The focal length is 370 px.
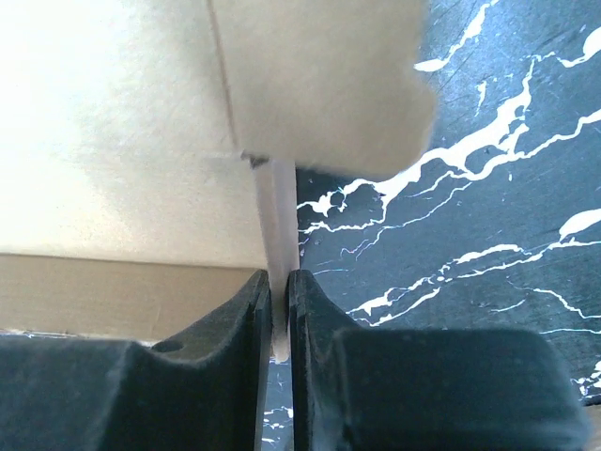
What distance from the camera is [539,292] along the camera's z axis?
174mm

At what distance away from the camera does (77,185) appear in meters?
0.159

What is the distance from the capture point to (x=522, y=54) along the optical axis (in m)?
0.117

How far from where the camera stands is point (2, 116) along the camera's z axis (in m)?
0.141

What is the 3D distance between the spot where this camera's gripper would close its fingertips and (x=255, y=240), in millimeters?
25

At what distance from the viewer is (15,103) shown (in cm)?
13.7

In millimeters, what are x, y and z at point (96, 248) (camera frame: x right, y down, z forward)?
(-101, 10, 180)

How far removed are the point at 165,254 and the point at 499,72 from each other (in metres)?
0.157

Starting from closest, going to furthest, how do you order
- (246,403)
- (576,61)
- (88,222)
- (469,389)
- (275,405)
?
(469,389)
(246,403)
(576,61)
(88,222)
(275,405)

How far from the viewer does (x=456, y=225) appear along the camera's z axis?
0.159 m

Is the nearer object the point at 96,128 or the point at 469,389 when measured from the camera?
the point at 469,389

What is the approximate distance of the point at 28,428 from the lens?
1.13 inches

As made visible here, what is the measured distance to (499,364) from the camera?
0.106 ft

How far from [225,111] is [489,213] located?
0.113 metres

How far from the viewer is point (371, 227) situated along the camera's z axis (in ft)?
0.543

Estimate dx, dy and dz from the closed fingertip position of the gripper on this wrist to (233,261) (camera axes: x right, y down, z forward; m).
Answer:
(-0.024, -0.001, 0.028)

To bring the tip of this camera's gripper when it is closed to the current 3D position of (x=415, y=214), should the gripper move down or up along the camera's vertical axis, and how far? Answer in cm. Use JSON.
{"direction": "up", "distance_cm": 2.3}

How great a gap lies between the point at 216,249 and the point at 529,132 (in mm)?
136

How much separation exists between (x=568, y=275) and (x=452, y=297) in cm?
5.1

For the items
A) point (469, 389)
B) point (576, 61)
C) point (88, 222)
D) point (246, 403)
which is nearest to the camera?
point (469, 389)

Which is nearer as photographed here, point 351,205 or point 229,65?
point 229,65

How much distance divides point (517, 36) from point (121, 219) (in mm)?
169

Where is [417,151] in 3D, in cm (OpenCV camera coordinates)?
(4.3, -2.9, 13.7)

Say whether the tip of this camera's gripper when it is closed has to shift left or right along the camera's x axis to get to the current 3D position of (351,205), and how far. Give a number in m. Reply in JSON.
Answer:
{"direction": "right", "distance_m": 0.030}

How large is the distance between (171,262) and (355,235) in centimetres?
9.0

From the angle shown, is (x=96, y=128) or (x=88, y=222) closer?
(x=96, y=128)

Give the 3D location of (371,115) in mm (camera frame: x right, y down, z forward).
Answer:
(24, -39, 125)
